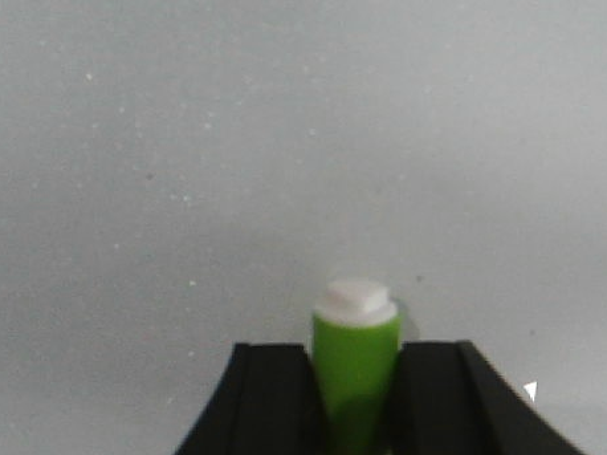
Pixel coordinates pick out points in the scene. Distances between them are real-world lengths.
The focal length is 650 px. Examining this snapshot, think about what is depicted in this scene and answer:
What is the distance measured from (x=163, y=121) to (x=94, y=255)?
2.9 cm

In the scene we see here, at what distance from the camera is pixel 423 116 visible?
0.394 feet

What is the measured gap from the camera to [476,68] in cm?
11.8

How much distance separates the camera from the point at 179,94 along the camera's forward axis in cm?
12.3

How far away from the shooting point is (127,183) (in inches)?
4.96

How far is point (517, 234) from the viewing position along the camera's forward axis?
0.402 ft

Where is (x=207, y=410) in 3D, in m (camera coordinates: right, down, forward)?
(-0.014, 0.026, 0.095)

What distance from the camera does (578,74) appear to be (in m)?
0.117

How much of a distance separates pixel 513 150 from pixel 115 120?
7.4 cm

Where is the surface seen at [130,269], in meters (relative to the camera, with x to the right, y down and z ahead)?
(-0.033, 0.008, 0.129)

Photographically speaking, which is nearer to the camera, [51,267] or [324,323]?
[324,323]

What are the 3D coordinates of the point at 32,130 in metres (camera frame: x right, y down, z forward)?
(-0.050, -0.018, 0.125)

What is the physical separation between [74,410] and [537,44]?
4.46 inches

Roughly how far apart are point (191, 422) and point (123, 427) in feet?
0.045

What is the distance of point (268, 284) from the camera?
0.127 m

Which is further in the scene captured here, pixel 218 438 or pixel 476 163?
pixel 476 163

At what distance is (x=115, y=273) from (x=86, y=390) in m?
0.025

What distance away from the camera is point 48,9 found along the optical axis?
12.2cm

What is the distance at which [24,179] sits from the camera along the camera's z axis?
0.417 ft

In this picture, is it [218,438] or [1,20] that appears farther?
[1,20]
